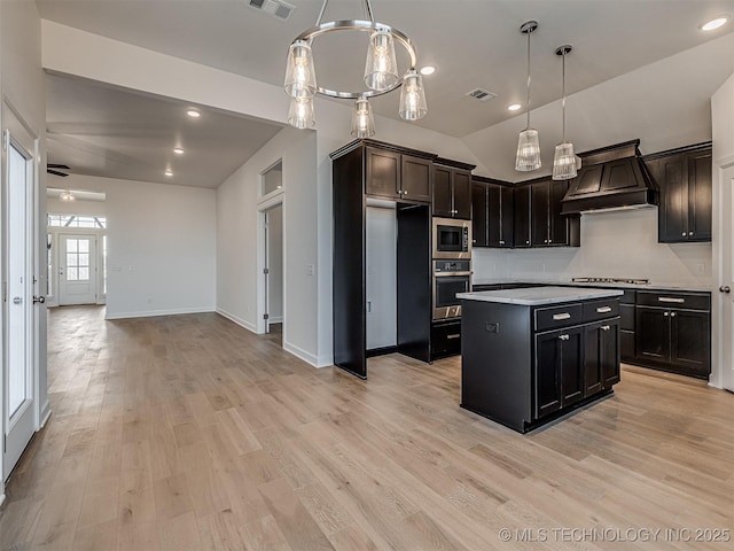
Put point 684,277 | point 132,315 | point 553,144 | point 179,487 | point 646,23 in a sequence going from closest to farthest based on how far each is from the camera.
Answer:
point 179,487 < point 646,23 < point 684,277 < point 553,144 < point 132,315

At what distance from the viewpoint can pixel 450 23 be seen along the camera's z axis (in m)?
2.92

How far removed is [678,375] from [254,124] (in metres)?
5.86

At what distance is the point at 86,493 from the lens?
1932 mm

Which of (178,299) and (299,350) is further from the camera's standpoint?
(178,299)

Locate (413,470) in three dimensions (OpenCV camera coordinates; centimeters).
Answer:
(27, 114, 212)

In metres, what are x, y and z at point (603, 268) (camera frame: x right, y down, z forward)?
(3.26, -0.10, 4.98)

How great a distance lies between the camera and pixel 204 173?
24.7ft

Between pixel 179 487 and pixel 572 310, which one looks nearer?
pixel 179 487

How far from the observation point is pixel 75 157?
638 cm

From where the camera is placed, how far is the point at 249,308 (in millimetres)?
6656

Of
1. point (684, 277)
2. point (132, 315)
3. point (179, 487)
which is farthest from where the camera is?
point (132, 315)

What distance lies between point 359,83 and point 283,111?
90 centimetres

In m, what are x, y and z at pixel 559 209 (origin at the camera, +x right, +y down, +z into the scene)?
(2.78, -0.95, 5.25)

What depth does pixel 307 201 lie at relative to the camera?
175 inches

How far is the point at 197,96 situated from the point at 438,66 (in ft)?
7.82

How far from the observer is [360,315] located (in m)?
3.76

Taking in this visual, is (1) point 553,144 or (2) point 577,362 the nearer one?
(2) point 577,362

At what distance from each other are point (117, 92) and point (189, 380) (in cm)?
320

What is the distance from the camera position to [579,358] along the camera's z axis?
2885 mm

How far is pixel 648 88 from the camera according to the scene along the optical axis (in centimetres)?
376

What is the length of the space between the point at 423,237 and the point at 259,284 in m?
3.15

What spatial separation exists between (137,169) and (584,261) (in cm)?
809
